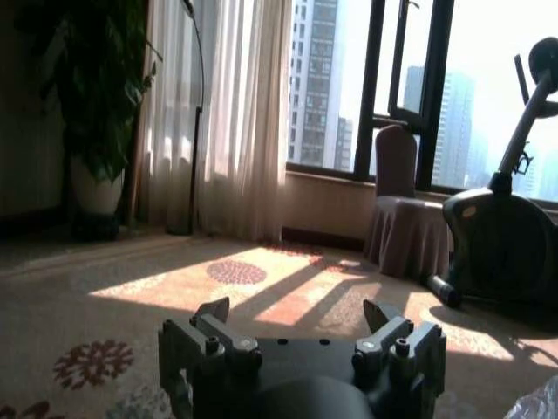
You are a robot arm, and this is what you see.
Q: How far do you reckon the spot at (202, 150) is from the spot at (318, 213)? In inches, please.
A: about 44.4 in
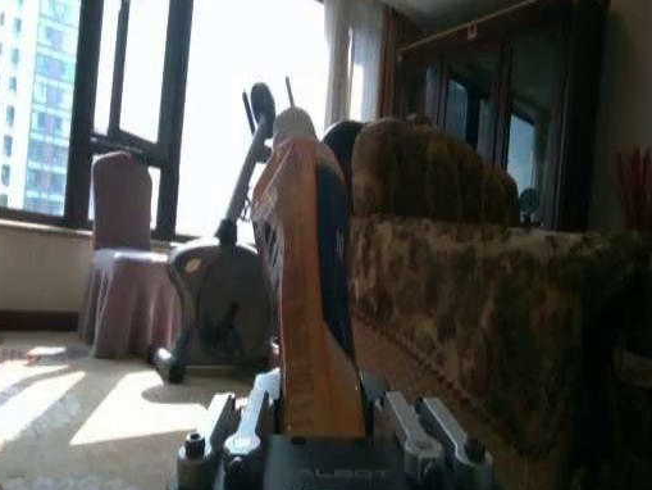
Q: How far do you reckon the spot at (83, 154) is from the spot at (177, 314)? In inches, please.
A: about 42.4 in
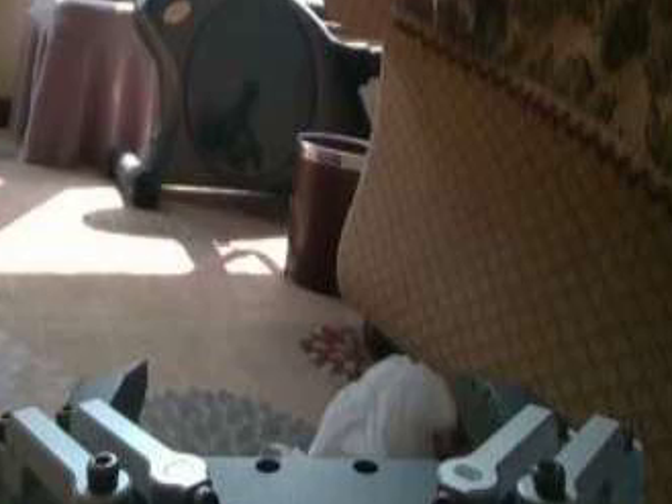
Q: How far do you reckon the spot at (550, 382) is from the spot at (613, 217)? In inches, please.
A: about 6.8 in
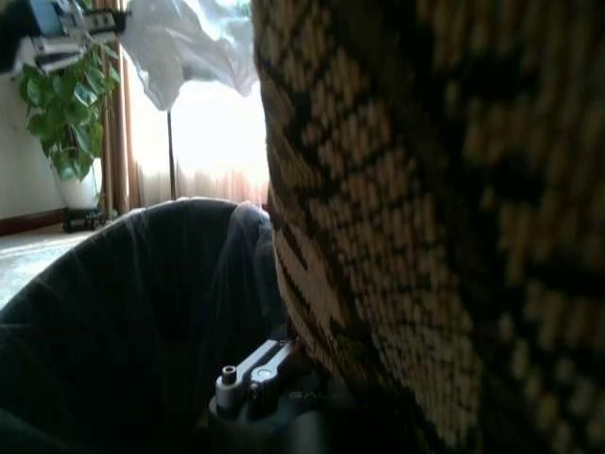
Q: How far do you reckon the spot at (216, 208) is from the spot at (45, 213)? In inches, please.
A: about 125.4 in
